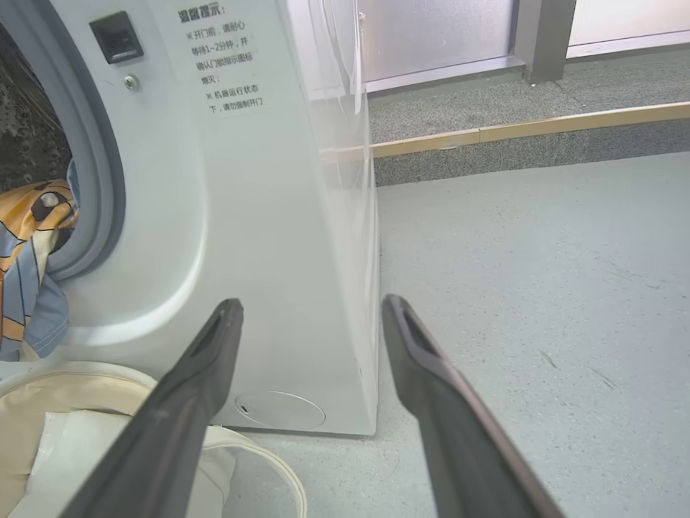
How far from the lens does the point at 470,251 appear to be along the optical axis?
73.0 cm

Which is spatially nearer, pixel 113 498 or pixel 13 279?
pixel 113 498

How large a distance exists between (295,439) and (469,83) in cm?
104.5

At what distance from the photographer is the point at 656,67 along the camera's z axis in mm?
948

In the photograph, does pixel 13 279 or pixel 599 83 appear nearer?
pixel 13 279

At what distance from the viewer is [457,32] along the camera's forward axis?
1.034 metres

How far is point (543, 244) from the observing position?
2.362 feet

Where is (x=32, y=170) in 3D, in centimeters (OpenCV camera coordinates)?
(-47.7, -13.6, 48.5)

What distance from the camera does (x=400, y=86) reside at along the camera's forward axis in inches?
41.09

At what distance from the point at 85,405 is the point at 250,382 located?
0.719 ft

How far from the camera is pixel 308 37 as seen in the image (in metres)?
0.182

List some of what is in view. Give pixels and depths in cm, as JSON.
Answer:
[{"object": "raised step", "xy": [573, 121], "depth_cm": 83.1}]

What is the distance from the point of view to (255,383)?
37.5cm

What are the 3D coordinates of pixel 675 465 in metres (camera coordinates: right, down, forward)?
(0.380, 0.237, 0.417)

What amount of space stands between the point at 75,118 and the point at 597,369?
2.157ft

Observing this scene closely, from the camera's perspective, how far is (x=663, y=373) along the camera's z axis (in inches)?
19.72

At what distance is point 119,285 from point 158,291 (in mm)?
42

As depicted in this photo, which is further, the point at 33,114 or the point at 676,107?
the point at 676,107
